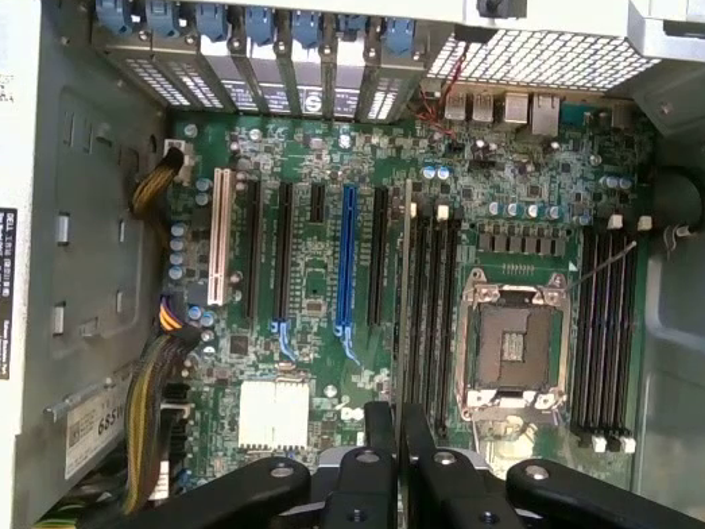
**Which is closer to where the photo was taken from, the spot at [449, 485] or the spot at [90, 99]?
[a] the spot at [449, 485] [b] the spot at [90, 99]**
a

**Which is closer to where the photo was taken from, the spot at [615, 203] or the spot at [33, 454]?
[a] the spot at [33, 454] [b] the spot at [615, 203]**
a

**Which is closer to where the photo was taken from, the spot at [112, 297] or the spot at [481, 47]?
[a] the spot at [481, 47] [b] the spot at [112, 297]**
a

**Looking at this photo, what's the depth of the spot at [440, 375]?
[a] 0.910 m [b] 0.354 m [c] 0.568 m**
b

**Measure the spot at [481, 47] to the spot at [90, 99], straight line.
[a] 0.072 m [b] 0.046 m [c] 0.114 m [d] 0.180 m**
d

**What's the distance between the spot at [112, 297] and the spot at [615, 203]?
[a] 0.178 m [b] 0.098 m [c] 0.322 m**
c

